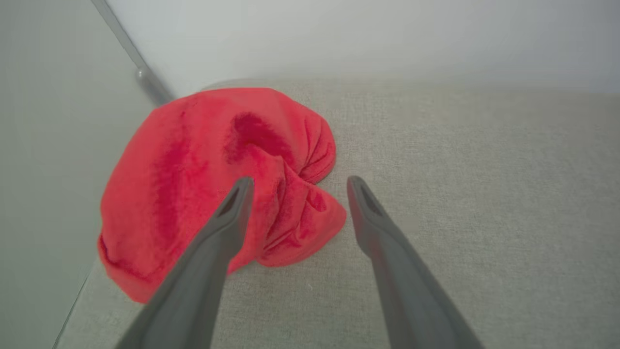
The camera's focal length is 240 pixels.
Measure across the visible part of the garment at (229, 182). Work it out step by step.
Actual size ≈ 18.5 cm
Edges: (101, 216), (335, 154)
Size in pixels = sqrt((335 - 101)^2 + (216 - 154)^2) = 242 px
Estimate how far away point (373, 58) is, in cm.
47.9
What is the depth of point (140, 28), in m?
0.49
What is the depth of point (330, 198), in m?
0.19
